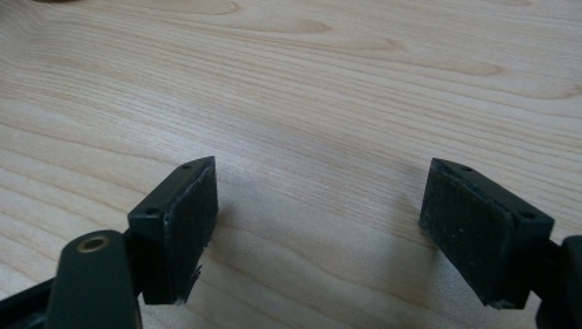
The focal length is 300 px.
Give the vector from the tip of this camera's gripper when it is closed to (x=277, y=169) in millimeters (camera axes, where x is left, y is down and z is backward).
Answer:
(14, -5, -1)

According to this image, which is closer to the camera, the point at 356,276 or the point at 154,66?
the point at 356,276

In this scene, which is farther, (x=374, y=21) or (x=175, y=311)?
(x=374, y=21)

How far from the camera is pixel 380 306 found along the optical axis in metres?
0.091

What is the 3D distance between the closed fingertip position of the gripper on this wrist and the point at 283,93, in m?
0.043

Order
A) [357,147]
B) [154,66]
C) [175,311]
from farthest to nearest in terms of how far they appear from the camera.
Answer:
[154,66] > [357,147] > [175,311]

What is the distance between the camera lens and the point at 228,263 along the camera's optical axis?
97 millimetres

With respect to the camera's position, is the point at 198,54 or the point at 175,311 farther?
the point at 198,54

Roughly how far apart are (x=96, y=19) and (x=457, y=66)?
18.3cm

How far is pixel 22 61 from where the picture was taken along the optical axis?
0.463ft

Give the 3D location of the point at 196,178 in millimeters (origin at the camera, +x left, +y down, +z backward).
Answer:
(23, 4, -74)

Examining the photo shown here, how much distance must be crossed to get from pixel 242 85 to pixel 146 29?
0.214 ft

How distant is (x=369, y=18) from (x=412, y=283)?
12.9 cm

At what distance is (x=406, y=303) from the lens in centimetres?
9.1

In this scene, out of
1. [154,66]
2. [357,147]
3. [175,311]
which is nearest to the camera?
[175,311]

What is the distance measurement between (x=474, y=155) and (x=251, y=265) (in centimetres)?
9.4

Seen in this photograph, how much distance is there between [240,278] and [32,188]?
8.6 centimetres

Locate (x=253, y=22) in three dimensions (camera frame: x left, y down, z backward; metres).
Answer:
(0.019, -0.073, -0.154)

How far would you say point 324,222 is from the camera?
103 mm

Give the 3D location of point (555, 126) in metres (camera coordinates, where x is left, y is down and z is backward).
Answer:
(-0.109, -0.015, -0.122)

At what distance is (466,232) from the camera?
2.83 inches

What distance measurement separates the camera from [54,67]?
0.456ft

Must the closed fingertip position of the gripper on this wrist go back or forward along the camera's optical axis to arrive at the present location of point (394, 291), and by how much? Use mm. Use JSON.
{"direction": "back", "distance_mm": 19}

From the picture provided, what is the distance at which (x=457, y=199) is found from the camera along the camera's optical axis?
0.246 feet

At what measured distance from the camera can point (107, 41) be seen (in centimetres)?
14.7

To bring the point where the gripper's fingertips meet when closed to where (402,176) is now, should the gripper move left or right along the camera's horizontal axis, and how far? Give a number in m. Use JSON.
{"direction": "right", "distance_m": 0.033}

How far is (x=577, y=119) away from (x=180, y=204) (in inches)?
6.20
